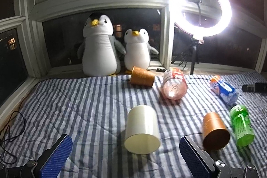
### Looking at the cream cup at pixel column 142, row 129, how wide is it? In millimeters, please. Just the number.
68

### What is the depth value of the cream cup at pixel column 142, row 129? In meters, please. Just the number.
0.24

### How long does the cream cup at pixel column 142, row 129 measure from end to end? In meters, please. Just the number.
0.11

